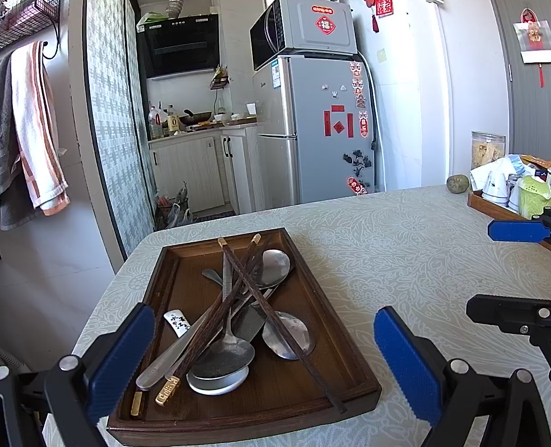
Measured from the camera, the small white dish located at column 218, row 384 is 6 inches away.
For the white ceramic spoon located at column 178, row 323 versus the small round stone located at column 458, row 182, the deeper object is the small round stone.
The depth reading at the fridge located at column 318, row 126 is 38 inches.
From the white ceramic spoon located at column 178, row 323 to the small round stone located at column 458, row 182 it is 25 inches.
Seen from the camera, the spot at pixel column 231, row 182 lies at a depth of 79 inches.
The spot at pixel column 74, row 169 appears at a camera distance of 22 inches.
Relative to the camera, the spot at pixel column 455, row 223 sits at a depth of 16 inches.
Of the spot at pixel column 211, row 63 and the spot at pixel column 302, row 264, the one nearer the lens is the spot at pixel column 302, row 264.
